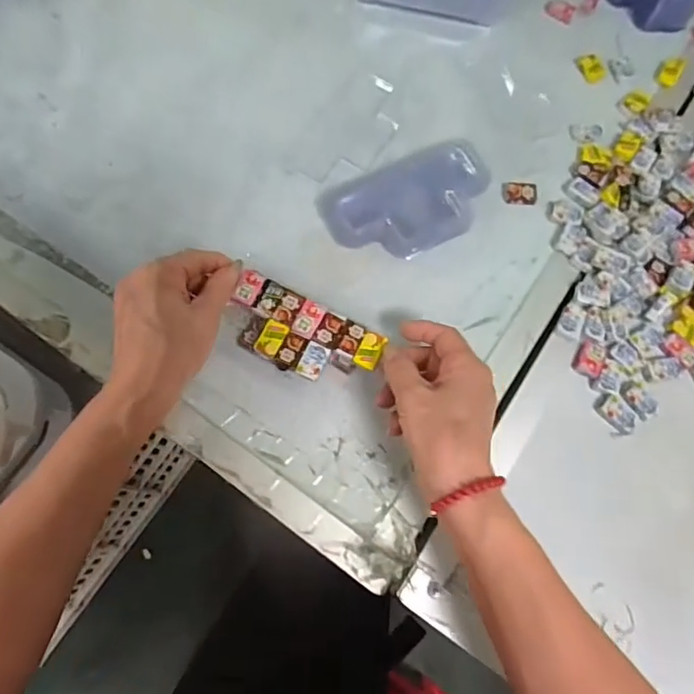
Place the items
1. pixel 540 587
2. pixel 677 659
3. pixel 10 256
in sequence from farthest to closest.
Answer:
pixel 10 256 → pixel 677 659 → pixel 540 587

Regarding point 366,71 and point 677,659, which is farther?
point 366,71

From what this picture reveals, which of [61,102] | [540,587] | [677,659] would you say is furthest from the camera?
[61,102]

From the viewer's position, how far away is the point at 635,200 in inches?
17.49

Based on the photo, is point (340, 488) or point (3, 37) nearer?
point (340, 488)

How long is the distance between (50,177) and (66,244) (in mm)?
71

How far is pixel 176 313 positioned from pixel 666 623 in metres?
0.386

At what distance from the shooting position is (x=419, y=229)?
43.0cm

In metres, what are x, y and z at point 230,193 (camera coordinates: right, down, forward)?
(-0.101, -0.132, 0.453)

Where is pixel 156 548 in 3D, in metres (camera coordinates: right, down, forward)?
(-0.392, 0.415, 1.086)

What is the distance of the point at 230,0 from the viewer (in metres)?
0.515

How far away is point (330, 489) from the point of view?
37.5 cm

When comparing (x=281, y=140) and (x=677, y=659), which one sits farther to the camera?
(x=281, y=140)

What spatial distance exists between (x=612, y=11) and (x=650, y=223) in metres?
0.261

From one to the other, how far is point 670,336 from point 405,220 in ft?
0.752

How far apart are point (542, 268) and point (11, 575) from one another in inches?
16.28

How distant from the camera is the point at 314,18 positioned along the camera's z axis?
507mm

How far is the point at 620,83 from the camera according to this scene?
505 mm

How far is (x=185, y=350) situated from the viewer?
32.5 cm

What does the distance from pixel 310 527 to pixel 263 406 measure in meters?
0.091

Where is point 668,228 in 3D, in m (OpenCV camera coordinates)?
(0.266, -0.098, 0.436)

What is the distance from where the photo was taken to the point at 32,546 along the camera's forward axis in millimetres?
270

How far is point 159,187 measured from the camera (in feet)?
1.485
